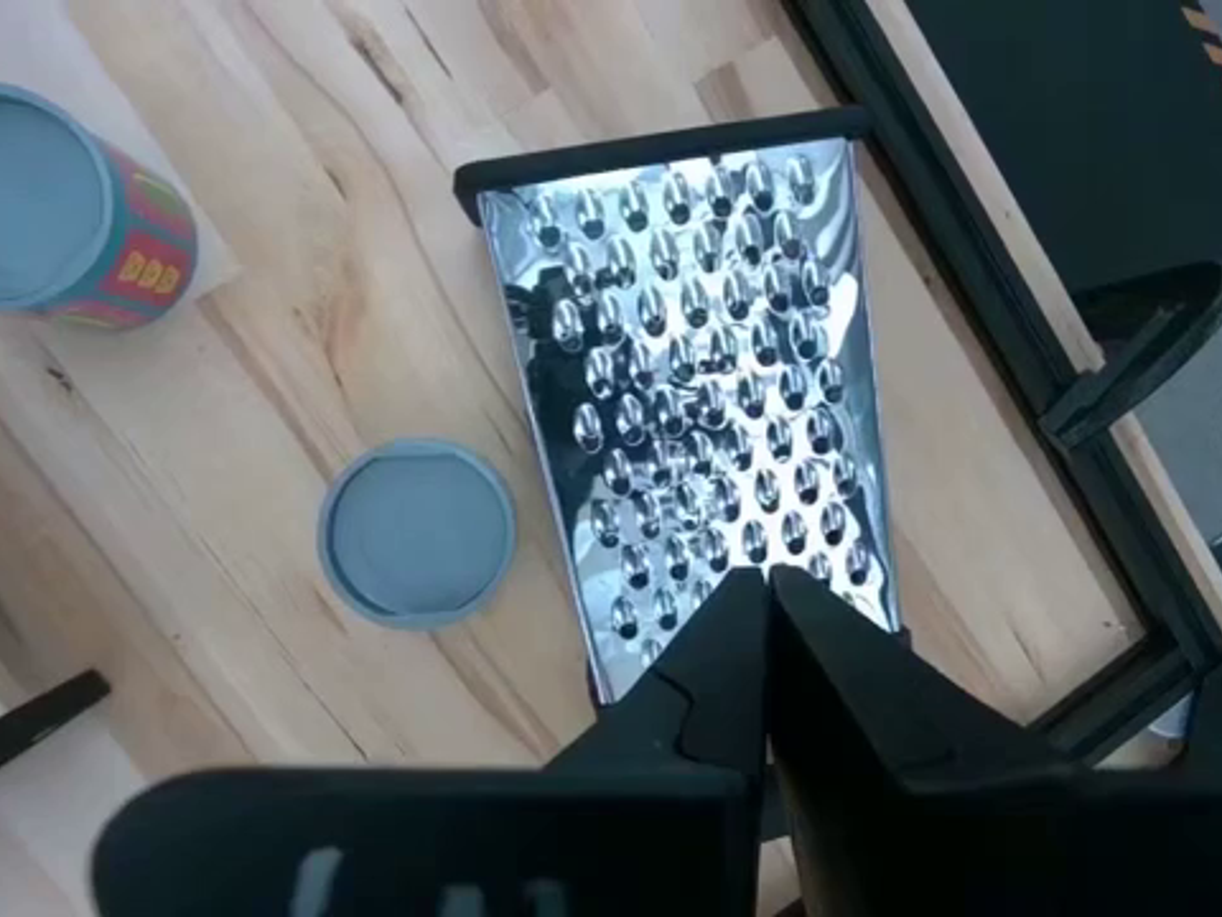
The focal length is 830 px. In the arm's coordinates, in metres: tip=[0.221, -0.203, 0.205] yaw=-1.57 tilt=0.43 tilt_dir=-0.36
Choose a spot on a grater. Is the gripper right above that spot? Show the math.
Grater: pixel (670, 238)
Where the gripper would land: (644, 541)
Gap right in the picture ≈ 0.005 m
Gap up in the picture ≈ 0.092 m
Picture right, in the arm's axes = (cos(yaw), sin(yaw)) = (cos(-1.57), sin(-1.57)) = (0.001, -1.000)
Picture up, in the arm's axes = (-sin(yaw), cos(yaw)) = (1.000, 0.001)
Move = gap right * picture right + gap up * picture up = 0.005 * (0.001, -1.000) + 0.092 * (1.000, 0.001) = (0.092, -0.005) m
Target = tip + move = (0.221, -0.203) + (0.092, -0.005) = (0.313, -0.208) m
Distance to move = sqrt(0.092^2 + (-0.005)^2) = 0.092 m
Lined up (within 0.02 m)? 0.092 >= 0.02, so no
